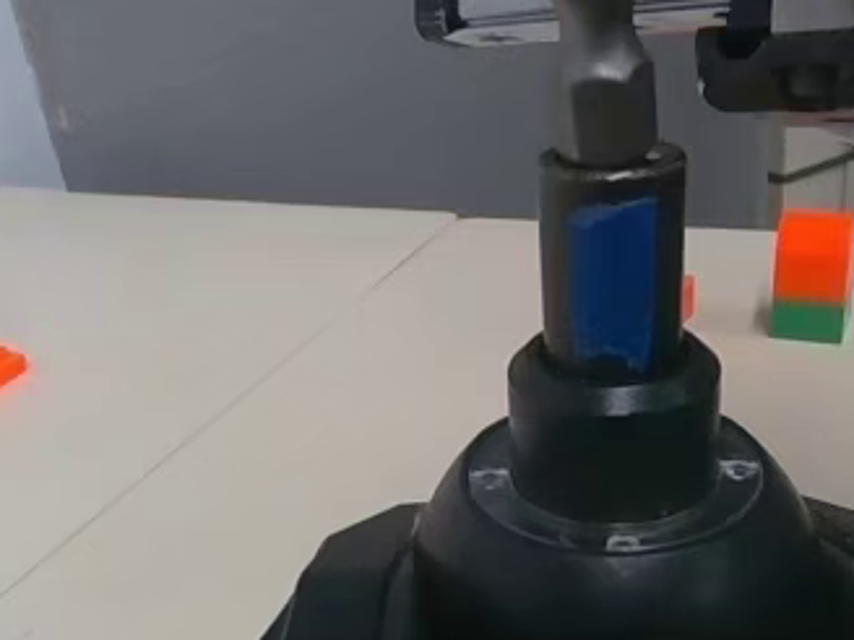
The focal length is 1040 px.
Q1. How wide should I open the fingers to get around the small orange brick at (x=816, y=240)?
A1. 3.2 centimeters.

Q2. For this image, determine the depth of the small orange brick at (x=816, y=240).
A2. 45.9 centimeters.

